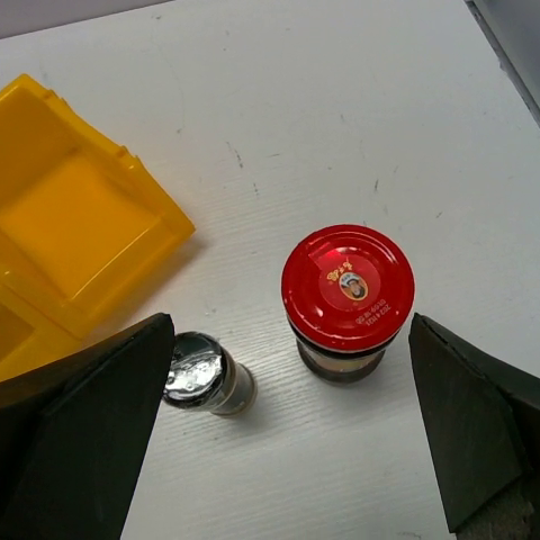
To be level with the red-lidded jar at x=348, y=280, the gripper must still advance 5 centimeters.
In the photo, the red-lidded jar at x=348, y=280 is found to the right of the gripper.
